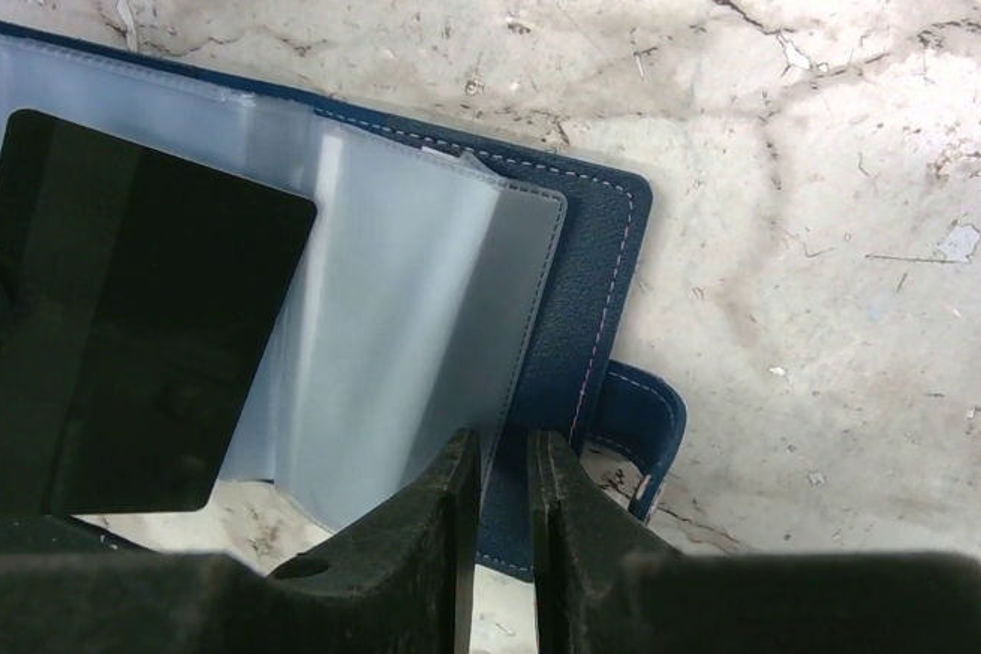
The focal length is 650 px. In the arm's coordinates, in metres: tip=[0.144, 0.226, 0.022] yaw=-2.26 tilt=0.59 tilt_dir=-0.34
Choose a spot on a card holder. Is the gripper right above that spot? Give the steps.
Card holder: at (572, 392)
Spot straight below the gripper: (509, 438)
Gap right in the image ≈ 0.015 m
Gap up in the image ≈ 0.012 m
Image right, in the arm's axes = (cos(yaw), sin(yaw)) = (cos(-2.26), sin(-2.26)) = (-0.636, -0.772)
Image up, in the arm's axes = (-sin(yaw), cos(yaw)) = (0.772, -0.636)
Move = gap right × image right + gap up × image up = 0.015 × (-0.636, -0.772) + 0.012 × (0.772, -0.636) = (0.000, -0.019) m
Goal = tip + move = (0.144, 0.226) + (0.000, -0.019) = (0.144, 0.207) m
Length of the move = √(0.000² + (-0.019)²) = 0.019 m
Lined up (within 0.02 m)? 0.019 < 0.02, so yes
